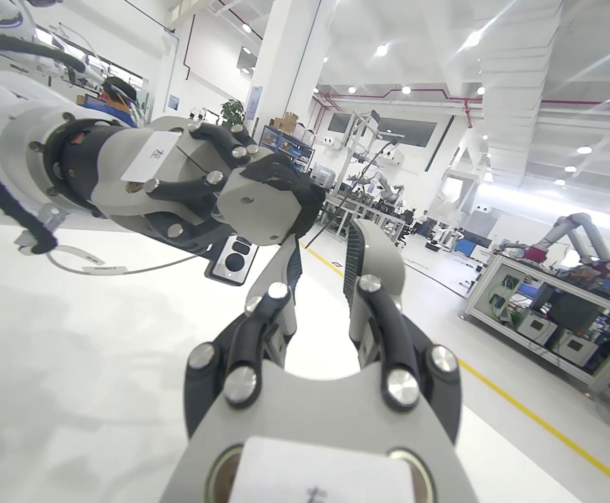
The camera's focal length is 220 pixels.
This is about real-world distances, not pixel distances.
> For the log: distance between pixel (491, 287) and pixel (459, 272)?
~110.3 in
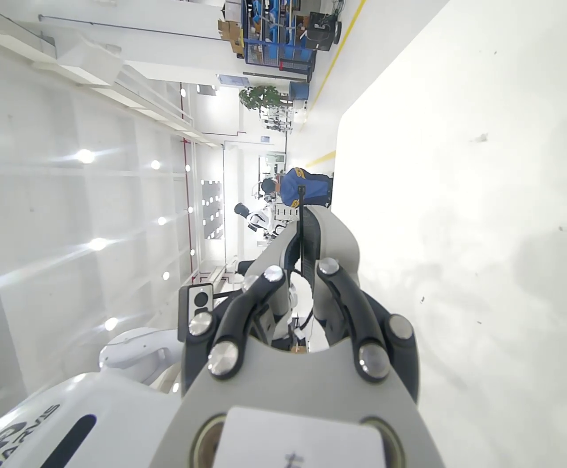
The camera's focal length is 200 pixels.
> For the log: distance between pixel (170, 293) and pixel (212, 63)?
~231.7 in
